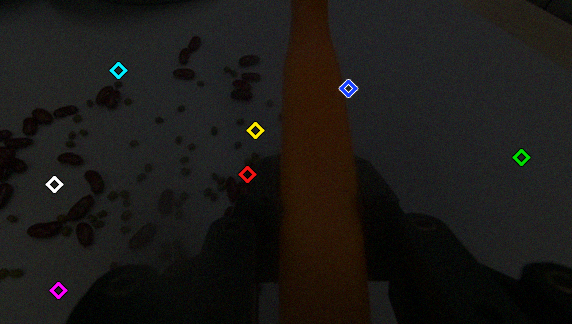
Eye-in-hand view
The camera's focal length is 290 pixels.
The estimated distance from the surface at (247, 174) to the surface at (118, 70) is 0.137 meters.
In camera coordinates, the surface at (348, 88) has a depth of 0.217 meters.
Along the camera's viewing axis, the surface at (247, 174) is 0.179 meters out.
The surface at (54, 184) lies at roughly 0.175 meters from the camera.
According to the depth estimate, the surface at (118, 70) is 0.222 meters from the camera.
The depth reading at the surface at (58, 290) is 0.146 meters.
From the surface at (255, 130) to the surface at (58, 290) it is 0.138 meters.
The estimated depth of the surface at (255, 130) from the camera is 0.197 meters.
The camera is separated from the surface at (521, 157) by 0.192 meters.
